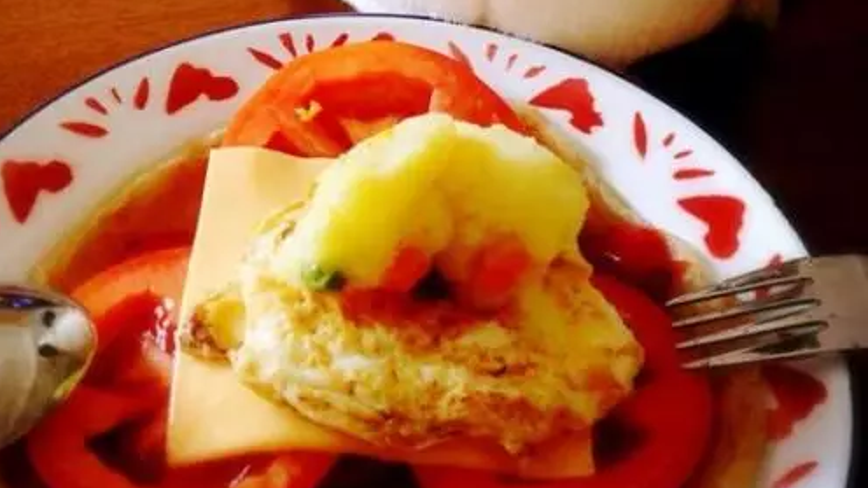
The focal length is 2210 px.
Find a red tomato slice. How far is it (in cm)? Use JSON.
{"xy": [142, 427], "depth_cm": 47.4}
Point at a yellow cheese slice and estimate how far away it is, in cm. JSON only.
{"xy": [233, 403], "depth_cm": 46.3}
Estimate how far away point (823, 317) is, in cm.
46.1
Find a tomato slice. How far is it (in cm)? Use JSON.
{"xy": [361, 97], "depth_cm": 52.0}
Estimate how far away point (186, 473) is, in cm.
46.4
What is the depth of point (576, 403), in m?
0.45
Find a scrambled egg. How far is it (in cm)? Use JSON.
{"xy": [415, 336], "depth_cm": 45.1}
